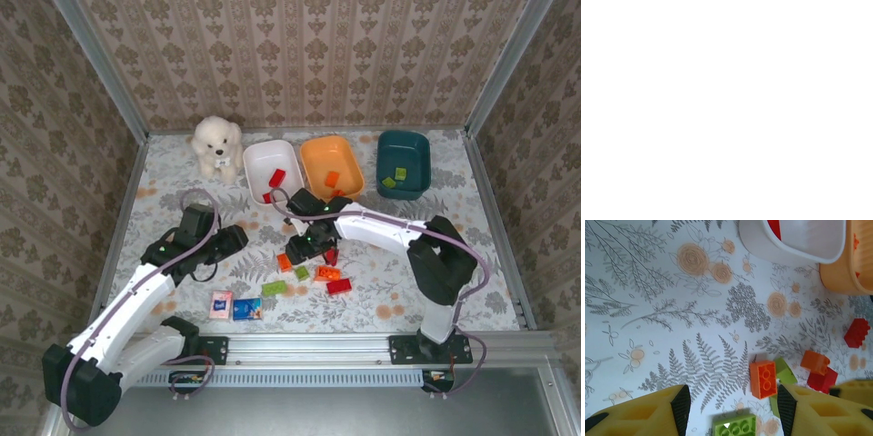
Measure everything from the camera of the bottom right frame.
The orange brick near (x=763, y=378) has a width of thirty-seven millimetres.
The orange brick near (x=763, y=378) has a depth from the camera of two hundred forty-seven millimetres.
